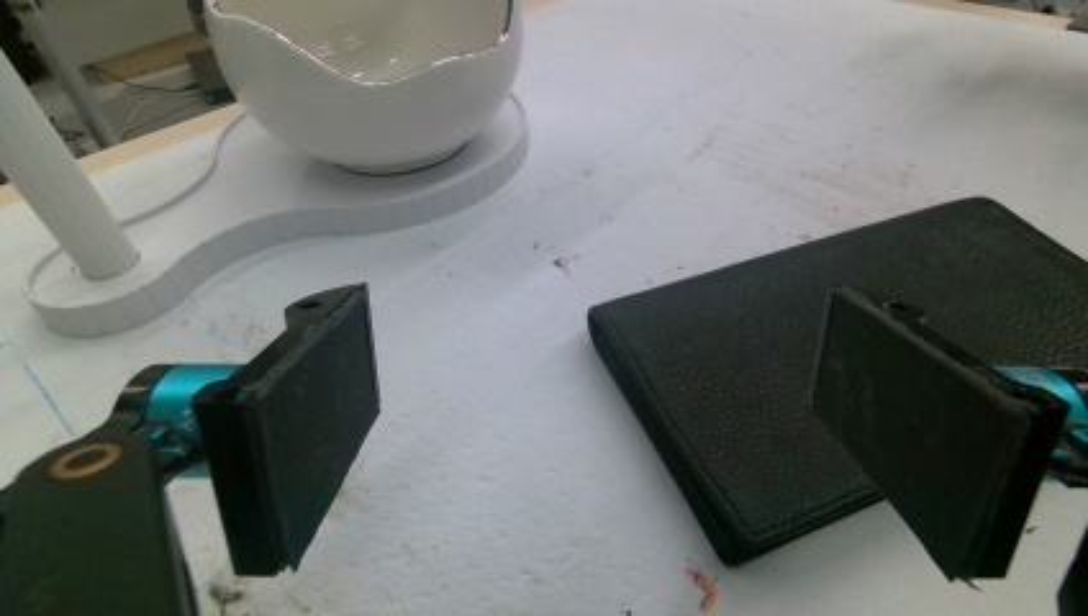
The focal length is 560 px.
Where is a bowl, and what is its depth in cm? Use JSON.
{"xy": [406, 78], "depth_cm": 21.8}
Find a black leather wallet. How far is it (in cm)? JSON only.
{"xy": [709, 340], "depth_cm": 18.8}
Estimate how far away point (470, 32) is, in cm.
28.6
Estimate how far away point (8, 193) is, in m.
0.311
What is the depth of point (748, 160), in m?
0.305
